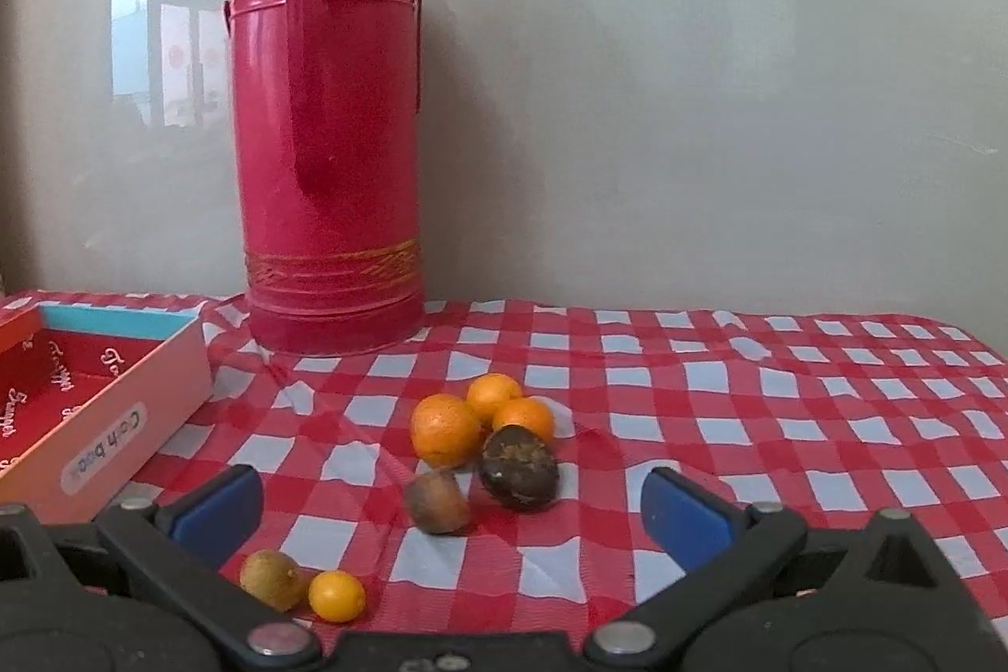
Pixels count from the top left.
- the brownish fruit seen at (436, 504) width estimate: 25 mm
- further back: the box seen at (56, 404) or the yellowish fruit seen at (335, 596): The box
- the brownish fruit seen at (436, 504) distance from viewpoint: 242 mm
